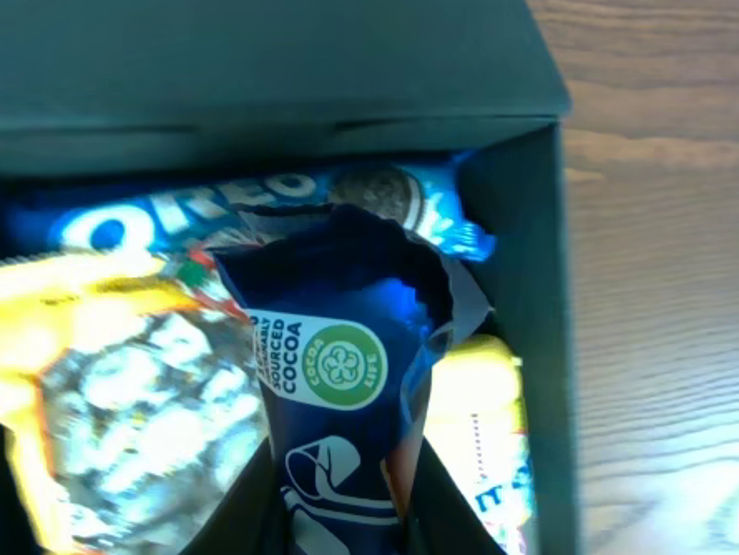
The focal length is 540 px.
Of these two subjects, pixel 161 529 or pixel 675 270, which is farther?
pixel 675 270

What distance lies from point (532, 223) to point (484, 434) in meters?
0.08

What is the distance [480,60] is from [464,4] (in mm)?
25

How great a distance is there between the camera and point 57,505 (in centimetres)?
15.5

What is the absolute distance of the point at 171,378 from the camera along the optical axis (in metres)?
0.17

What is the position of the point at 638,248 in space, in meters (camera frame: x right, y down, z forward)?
(0.144, -0.016, 0.298)

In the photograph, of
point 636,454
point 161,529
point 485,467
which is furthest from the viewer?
point 636,454

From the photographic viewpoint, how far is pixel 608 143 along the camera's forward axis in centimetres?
28.7

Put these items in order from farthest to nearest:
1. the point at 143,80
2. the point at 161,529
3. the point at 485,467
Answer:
the point at 485,467
the point at 161,529
the point at 143,80

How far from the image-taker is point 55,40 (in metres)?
0.14

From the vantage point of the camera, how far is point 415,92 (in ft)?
0.54

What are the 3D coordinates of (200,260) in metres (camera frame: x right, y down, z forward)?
(-0.055, -0.006, 0.173)

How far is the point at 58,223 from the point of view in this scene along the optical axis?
0.551 feet

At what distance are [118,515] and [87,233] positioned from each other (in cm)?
8.9

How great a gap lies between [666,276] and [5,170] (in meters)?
0.31

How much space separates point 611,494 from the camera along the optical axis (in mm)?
302

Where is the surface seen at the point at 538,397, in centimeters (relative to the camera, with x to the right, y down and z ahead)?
(6.4, 4.6, 20.9)

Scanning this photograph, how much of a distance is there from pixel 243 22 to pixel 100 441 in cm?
13.4

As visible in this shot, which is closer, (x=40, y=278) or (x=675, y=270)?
(x=40, y=278)

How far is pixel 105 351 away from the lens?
0.16m

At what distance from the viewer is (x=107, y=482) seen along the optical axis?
0.532ft

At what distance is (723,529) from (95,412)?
1.172 ft
